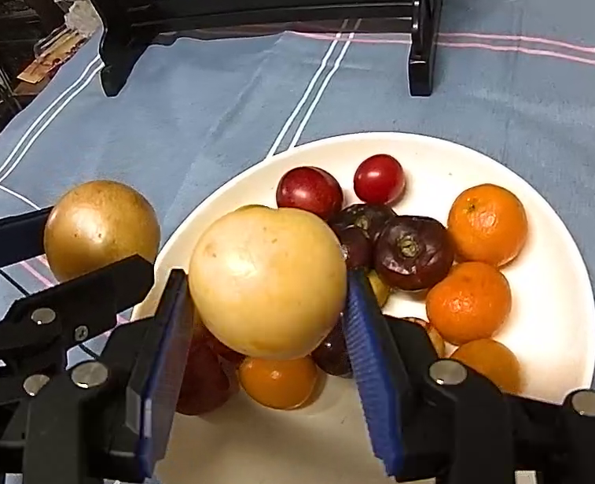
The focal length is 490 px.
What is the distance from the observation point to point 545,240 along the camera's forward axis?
239 millimetres

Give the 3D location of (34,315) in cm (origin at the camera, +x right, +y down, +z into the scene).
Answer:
(-7.1, 2.2, 11.8)

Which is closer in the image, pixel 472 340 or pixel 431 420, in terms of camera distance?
pixel 431 420

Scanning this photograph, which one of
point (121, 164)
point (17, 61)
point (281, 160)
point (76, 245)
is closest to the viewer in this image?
point (76, 245)

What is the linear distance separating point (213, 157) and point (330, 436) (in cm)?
23.5

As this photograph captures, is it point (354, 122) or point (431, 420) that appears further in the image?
point (354, 122)

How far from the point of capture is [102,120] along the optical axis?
46.2 cm

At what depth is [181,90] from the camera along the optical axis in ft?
1.461

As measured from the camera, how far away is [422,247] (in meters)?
0.236

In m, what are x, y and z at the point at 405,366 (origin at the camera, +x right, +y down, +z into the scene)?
(0.020, 0.023, 0.085)

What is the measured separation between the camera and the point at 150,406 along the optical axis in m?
0.076

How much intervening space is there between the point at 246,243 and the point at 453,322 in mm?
151

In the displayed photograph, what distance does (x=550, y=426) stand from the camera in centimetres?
7.3

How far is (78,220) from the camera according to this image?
6.19 inches

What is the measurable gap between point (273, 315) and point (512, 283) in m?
0.190

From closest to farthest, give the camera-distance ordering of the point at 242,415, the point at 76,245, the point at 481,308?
1. the point at 76,245
2. the point at 481,308
3. the point at 242,415

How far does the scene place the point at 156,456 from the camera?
0.243 ft

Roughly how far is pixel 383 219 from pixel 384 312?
0.053 metres

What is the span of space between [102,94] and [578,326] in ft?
1.641

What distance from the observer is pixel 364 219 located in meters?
0.278

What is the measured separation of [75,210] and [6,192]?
0.350 metres

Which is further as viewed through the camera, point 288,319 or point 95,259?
point 95,259

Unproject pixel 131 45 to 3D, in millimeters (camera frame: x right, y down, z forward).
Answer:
(-192, -222, 500)
